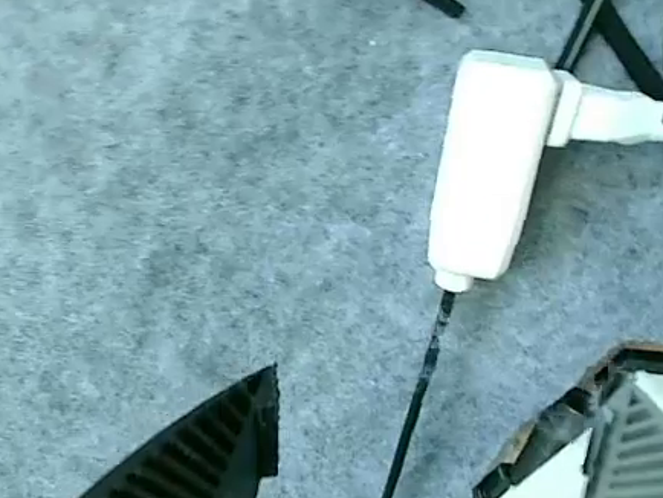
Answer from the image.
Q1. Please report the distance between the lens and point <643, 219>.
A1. 18.5 centimeters

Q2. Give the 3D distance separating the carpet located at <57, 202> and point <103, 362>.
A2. 5.0 centimeters

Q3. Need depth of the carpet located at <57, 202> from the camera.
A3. 18.9 centimeters

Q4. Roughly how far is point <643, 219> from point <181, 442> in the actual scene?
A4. 13.7 centimeters

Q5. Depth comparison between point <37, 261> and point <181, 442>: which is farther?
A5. Point <37, 261>

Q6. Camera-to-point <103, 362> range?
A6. 20.6 centimeters

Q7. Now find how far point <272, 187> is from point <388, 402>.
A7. 7.4 centimeters

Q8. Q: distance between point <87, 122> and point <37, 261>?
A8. 4.4 centimeters

